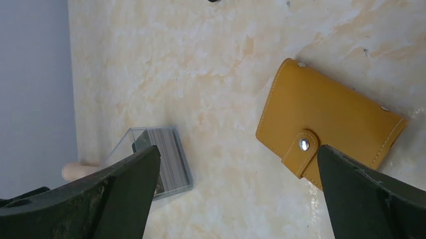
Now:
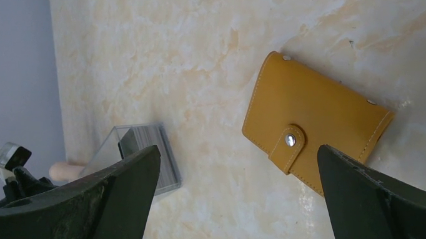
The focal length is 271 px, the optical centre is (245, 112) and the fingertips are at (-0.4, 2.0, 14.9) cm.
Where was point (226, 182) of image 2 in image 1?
[238, 185]
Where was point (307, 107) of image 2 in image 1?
[320, 113]
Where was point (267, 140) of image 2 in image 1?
[280, 144]
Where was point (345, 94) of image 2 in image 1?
[358, 101]
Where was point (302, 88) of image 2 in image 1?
[316, 94]
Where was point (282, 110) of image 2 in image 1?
[295, 115]
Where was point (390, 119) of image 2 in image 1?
[403, 126]
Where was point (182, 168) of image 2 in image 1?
[194, 171]
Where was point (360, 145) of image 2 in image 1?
[373, 151]
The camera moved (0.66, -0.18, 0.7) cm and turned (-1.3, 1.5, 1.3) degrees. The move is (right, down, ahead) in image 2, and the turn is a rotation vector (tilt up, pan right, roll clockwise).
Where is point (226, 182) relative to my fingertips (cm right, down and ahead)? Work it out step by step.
Match in image 1: (238, 185)
Lens distortion: small
Corrected for the turn = (238, 185) rotated by (1.3, -1.5, -1.3) degrees = (233, 179)
Parallax in x = 233 − 226 = 7 px, too small to triangulate
Depth by eye ≈ 28.9 cm
Right of the camera = (x − centre x) × depth ÷ focal length = (226 − 245) × 28.9 ÷ 271 = -2.0 cm
Down from the camera = (y − centre y) × depth ÷ focal length = (182 − 112) × 28.9 ÷ 271 = 7.5 cm
Offset = (right, down, depth) − fingertips = (-2.0, 7.5, 28.9) − (-0.4, 2.0, 14.9) = (-1.6, 5.5, 14.0) cm
If I closed now, would that point be between the fingertips? no
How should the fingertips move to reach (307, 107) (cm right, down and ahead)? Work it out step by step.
Match in image 1: (320, 113)
Lens distortion: small
Corrected for the turn = (320, 113) rotated by (1.3, -1.5, -1.3) degrees = (312, 105)
Parallax in x = 312 − 307 = 5 px, too small to triangulate
Depth by eye ≈ 19.9 cm
Right of the camera = (x − centre x) × depth ÷ focal length = (307 − 245) × 19.9 ÷ 271 = 4.6 cm
Down from the camera = (y − centre y) × depth ÷ focal length = (107 − 112) × 19.9 ÷ 271 = -0.4 cm
Offset = (right, down, depth) − fingertips = (4.6, -0.4, 19.9) − (-0.4, 2.0, 14.9) = (5.0, -2.4, 5.0) cm
If I closed now, would that point be between the fingertips? no
